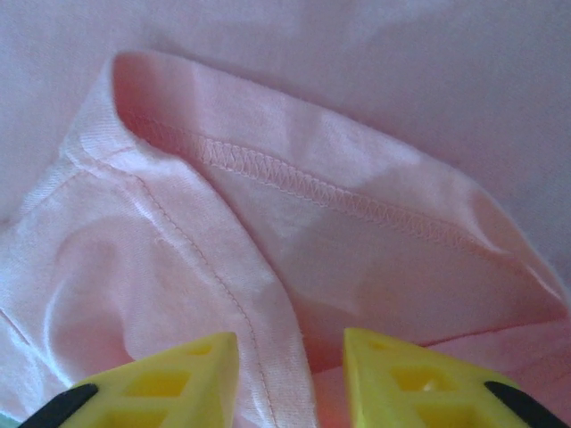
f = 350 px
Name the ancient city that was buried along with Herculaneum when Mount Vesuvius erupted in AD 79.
Pompeii
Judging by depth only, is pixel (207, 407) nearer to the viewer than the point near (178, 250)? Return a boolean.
True
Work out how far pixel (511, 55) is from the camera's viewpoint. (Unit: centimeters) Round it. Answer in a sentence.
It's 7 centimeters away.
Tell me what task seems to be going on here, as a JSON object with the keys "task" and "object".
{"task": "handling clothing with a gripper", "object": "pink garment"}
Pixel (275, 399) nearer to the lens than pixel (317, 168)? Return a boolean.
False
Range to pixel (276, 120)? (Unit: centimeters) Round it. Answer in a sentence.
I'd say 9 centimeters.
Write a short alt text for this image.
Yellow gripper above pink fabric
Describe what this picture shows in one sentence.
A yellow two-fingered gripper with dark tips is positioned over a rumpled pink garment, close to a stitched, banded opening in the fabric.
